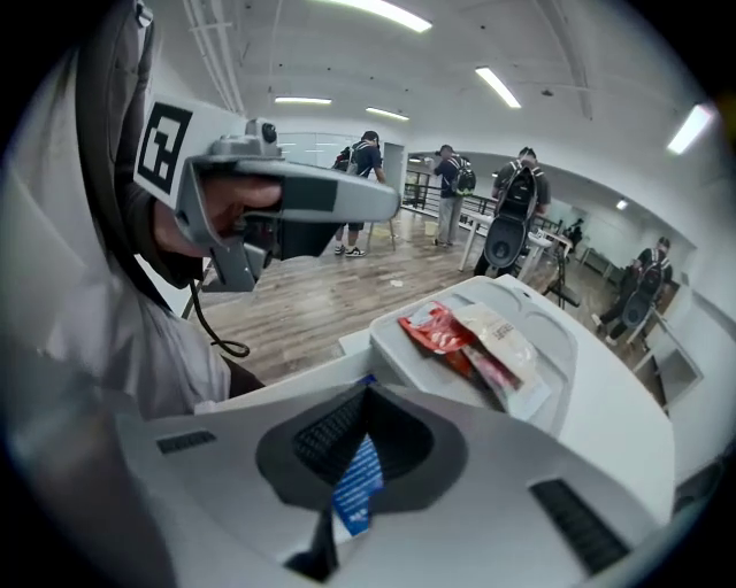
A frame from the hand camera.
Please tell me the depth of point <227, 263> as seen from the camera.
roughly 0.11m
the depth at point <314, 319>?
roughly 1.29m
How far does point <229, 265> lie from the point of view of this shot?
roughly 0.11m
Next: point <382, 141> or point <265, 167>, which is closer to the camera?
point <265, 167>
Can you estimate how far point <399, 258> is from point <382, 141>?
roughly 4.40m
